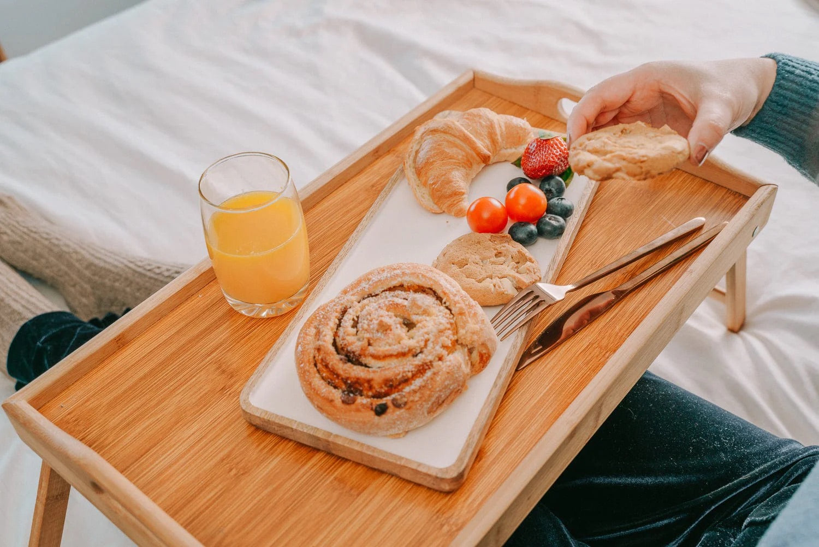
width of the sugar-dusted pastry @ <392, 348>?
5.0 inches
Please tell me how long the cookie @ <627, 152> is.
3.4 inches
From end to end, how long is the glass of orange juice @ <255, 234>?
4.5 inches
